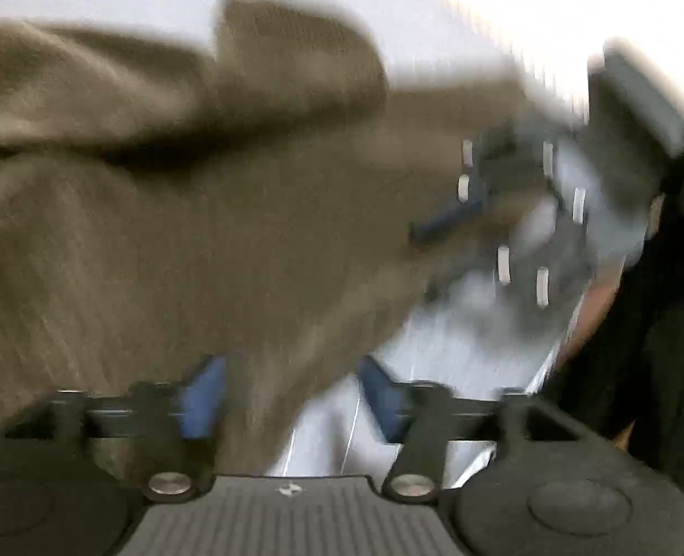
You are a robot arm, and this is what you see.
Question: How far is the surface at (403,19) beyond the surface at (454,308) as seen from the camera in cm? Tell me briefly.
Answer: By about 41.8 cm.

Question: Would you say the surface at (414,21) or the surface at (167,14) is farther from the camera? Tell me briefly.
Answer: The surface at (414,21), it's more distant.

Question: The surface at (407,487) further away than the surface at (607,245)?
Answer: No

Question: In this picture, how far from the camera is the surface at (402,527) in cm? Tell me briefly.
Answer: Depth: 5.3 cm.

